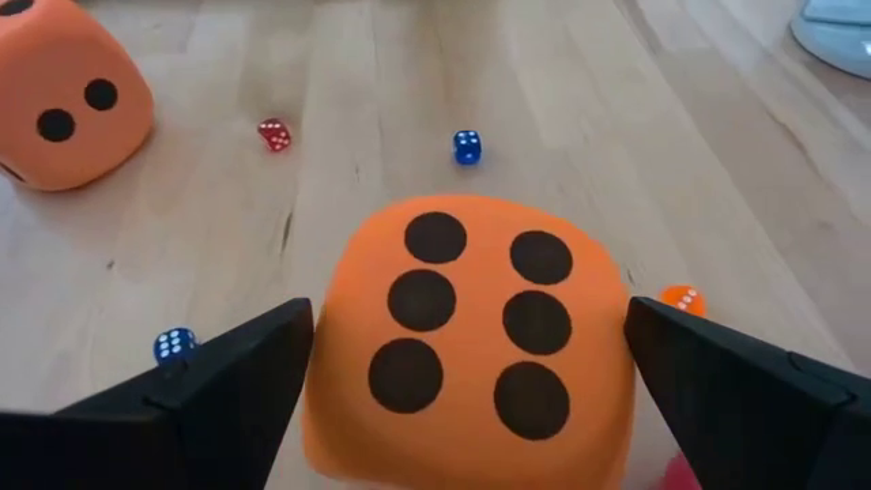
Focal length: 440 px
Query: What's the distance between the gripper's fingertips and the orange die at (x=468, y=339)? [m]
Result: That's about 0.008m.
